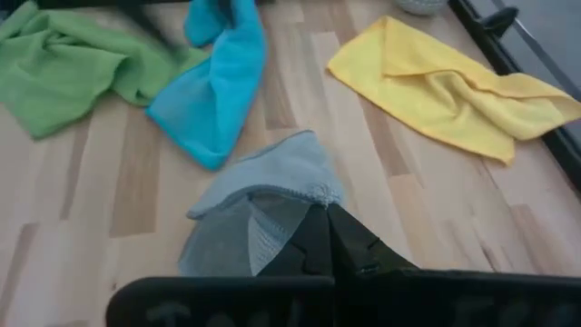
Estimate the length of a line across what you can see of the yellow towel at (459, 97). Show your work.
True span ≈ 29.0 cm
Edge pixels: (342, 48), (543, 133)
Span in pixels = sqrt((543 - 342)^2 + (133 - 48)^2) = 218 px
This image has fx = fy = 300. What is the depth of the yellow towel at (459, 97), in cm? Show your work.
Depth = focal length * true span / span in pixels = 300 * 29.0 / 218 = 39.9 cm
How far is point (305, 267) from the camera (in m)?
0.061
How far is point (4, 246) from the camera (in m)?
0.292
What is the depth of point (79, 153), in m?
0.348
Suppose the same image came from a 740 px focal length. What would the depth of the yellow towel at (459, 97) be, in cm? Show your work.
Depth = focal length * true span / span in pixels = 740 * 29.0 / 218 = 98.4 cm
